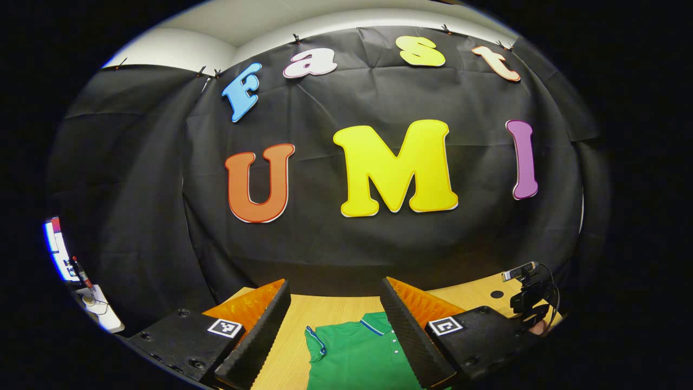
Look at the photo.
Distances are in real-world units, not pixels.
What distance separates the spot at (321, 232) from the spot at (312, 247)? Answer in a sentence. Measured in 3D, the distance from the spot at (321, 232) to the spot at (312, 247) is 5.9cm.
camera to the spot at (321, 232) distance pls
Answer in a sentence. The spot at (321, 232) appears at a camera distance of 45.9cm.
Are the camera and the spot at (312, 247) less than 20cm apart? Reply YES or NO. NO
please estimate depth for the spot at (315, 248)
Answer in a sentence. The scene depth at the spot at (315, 248) is 46.5cm.
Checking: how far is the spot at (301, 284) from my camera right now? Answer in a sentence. The distance between the lens and the spot at (301, 284) is 48.4cm.
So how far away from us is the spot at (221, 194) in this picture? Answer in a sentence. The distance between the lens and the spot at (221, 194) is 50.0cm.
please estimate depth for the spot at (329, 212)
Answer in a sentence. Seen from the camera, the spot at (329, 212) lies at a depth of 45.2cm.
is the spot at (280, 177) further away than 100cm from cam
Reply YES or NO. NO
